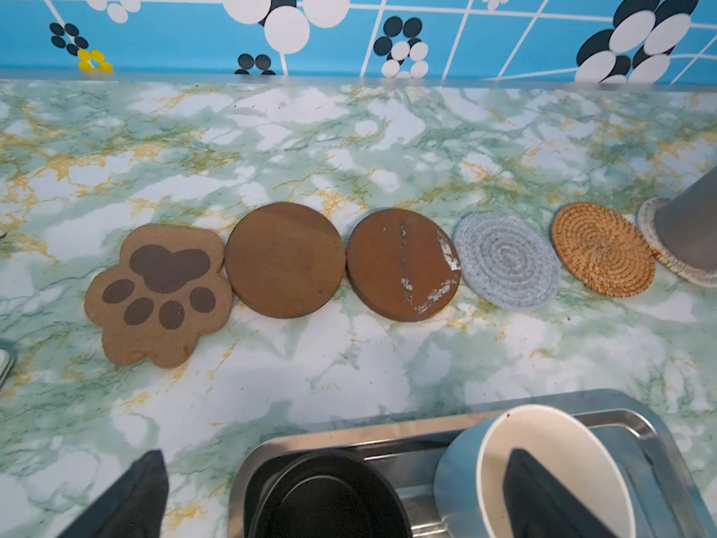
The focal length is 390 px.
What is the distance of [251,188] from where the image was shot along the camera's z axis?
393 millimetres

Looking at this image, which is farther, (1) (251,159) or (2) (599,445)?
(1) (251,159)

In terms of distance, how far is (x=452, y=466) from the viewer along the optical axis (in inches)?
9.92

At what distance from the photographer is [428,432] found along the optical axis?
30.6 centimetres

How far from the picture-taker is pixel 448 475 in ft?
0.839

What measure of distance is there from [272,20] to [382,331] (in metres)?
0.367

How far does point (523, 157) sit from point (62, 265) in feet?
1.626

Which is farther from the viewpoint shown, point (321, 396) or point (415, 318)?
point (415, 318)

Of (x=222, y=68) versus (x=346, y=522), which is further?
(x=222, y=68)

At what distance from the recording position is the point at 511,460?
0.096m

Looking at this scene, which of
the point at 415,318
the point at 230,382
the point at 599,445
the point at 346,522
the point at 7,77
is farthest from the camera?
the point at 7,77

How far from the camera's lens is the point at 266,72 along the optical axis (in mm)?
500

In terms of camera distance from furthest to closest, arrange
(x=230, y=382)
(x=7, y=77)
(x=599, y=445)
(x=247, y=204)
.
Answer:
1. (x=7, y=77)
2. (x=247, y=204)
3. (x=230, y=382)
4. (x=599, y=445)

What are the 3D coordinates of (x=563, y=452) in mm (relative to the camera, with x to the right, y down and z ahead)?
(120, 100, 244)

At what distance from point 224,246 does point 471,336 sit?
23.9 centimetres

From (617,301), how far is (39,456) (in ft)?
1.657

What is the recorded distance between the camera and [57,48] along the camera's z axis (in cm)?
42.8

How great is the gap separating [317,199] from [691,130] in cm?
52.9

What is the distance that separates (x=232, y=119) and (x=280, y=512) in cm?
36.6

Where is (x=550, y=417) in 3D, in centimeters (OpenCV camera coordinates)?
(10.7, 7.8, 23.3)

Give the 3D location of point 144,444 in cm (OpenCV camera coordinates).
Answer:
(-15.6, 11.8, 27.9)

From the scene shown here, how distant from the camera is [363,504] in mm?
277

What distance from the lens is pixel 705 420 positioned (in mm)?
362
